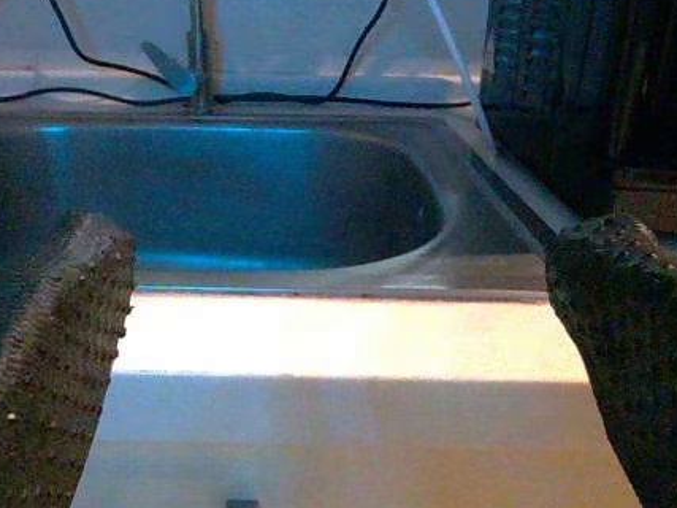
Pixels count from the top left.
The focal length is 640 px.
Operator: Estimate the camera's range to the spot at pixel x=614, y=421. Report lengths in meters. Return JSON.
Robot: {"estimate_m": 0.090}
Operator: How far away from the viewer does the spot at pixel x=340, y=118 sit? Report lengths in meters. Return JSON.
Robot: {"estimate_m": 0.642}
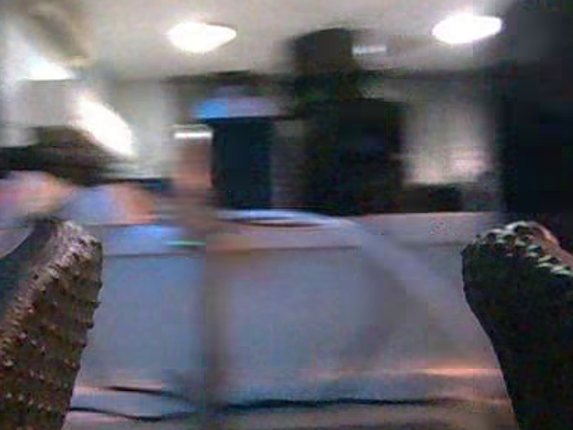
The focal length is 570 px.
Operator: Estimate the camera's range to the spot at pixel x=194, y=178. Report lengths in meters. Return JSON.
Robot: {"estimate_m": 0.424}
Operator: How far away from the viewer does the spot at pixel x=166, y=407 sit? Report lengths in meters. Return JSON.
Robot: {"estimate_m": 0.606}
